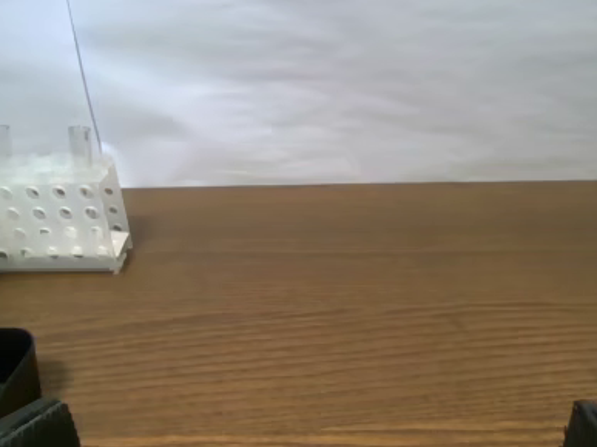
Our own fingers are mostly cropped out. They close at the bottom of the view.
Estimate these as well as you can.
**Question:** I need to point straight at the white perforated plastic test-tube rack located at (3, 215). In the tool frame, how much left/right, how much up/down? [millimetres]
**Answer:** 276 millimetres left, then 84 millimetres down

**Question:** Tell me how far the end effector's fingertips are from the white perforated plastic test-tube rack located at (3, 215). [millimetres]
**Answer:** about 435 millimetres

